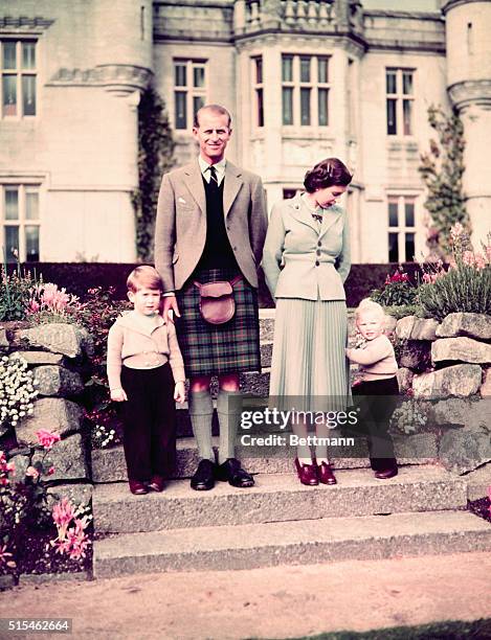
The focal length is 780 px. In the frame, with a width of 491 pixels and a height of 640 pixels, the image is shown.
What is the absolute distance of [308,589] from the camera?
11.2 ft

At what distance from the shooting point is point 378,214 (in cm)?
1602

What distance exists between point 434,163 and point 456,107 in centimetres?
124

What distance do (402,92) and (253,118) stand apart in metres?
3.39

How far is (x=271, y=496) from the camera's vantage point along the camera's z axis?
4.03 metres

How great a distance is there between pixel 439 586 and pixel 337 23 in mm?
13588

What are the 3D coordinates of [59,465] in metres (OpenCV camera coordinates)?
(-0.98, 0.77, 4.10)

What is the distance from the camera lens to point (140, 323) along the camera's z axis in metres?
4.00

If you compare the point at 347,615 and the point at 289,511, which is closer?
the point at 347,615

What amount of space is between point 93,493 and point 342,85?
501 inches

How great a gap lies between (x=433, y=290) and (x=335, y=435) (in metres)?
1.43

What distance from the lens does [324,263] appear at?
4.18 meters

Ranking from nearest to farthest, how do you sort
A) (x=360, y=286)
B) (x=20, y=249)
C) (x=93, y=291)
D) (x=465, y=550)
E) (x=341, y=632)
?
1. (x=341, y=632)
2. (x=465, y=550)
3. (x=93, y=291)
4. (x=360, y=286)
5. (x=20, y=249)

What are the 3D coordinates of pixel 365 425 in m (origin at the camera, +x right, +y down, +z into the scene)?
(0.67, 0.59, 4.37)

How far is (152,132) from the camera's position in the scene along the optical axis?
1504 centimetres

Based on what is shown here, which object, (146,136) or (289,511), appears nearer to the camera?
(289,511)

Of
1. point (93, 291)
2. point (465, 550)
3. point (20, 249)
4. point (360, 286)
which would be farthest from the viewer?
point (20, 249)

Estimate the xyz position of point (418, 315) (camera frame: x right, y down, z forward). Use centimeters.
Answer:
(122, -3, 553)

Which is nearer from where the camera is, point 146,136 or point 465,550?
point 465,550

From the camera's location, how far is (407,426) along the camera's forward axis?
465cm

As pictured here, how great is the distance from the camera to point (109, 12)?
46.5 feet

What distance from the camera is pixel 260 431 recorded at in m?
4.55

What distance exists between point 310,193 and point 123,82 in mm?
11011
